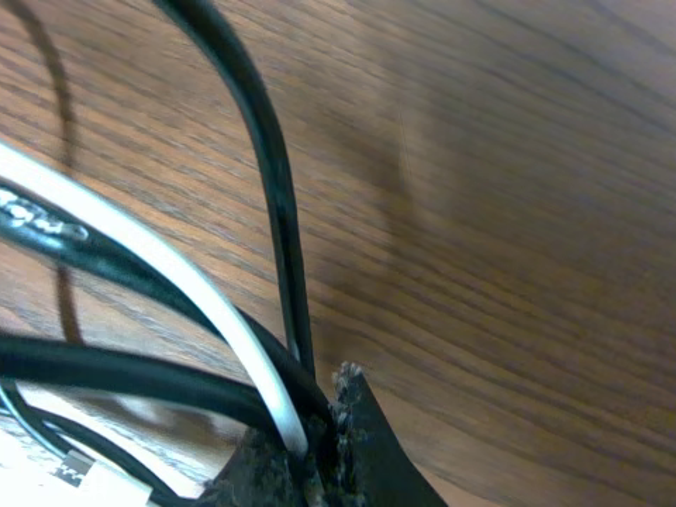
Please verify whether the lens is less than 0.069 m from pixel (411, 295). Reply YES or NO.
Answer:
NO
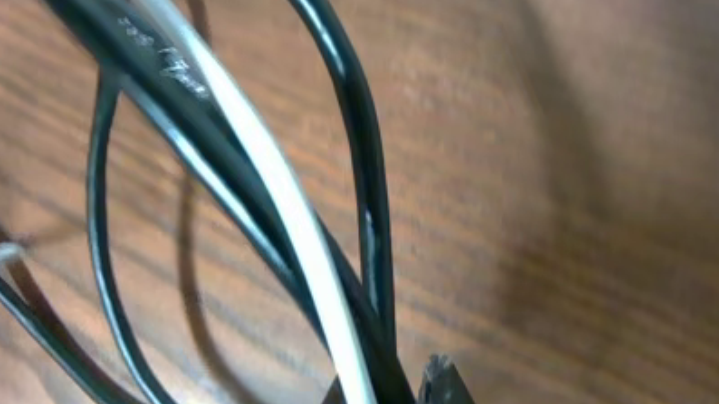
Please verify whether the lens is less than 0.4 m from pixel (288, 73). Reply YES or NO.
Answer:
YES
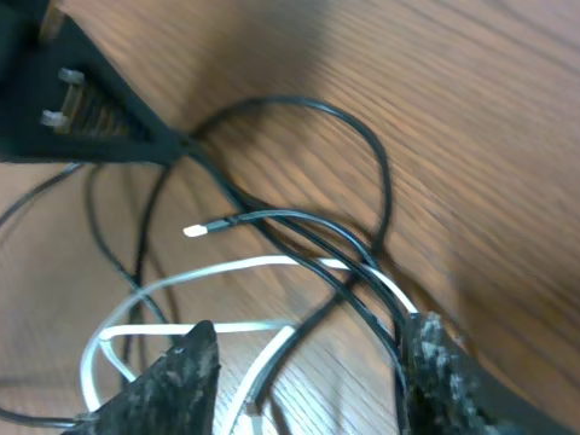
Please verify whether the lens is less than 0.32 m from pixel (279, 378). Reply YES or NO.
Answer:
YES
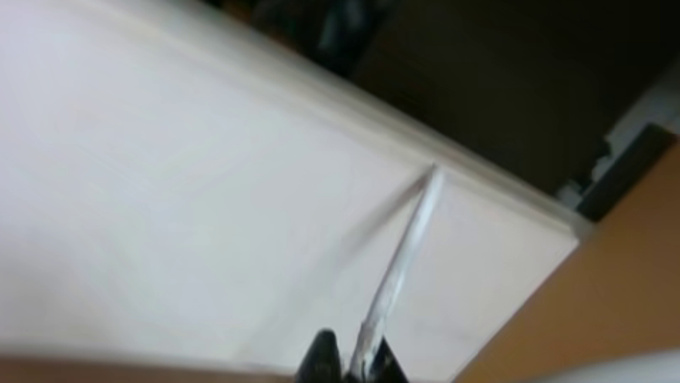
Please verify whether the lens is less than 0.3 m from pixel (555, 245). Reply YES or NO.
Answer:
NO
